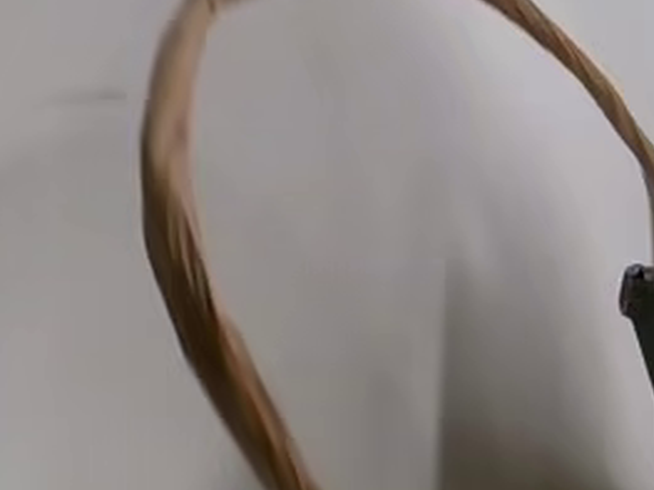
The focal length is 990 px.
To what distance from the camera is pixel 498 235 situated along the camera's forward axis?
0.774ft

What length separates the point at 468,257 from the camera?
0.221 metres

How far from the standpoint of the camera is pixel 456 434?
19.0cm

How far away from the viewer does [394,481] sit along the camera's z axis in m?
0.170

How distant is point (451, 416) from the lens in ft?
0.627

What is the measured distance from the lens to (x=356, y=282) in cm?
18.0

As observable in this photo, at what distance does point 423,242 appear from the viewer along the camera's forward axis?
207mm

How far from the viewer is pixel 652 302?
10.5cm

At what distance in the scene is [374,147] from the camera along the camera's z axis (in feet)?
0.666
